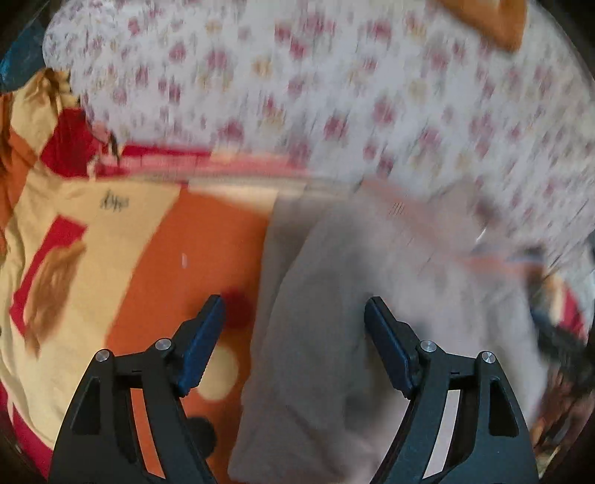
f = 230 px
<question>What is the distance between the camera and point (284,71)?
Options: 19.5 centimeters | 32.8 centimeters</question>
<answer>19.5 centimeters</answer>
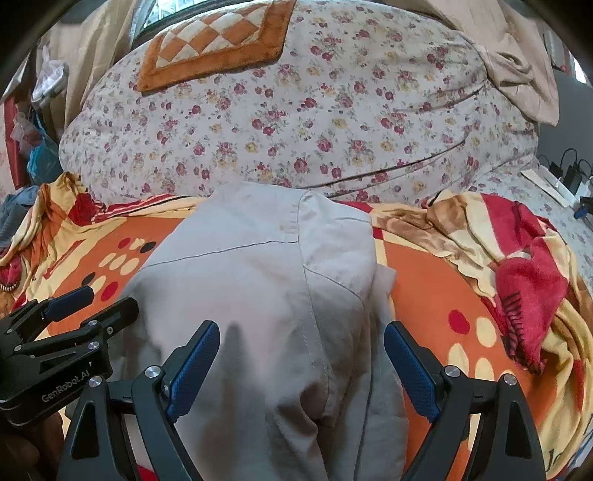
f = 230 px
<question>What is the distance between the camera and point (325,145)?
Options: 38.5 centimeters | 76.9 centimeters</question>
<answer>38.5 centimeters</answer>
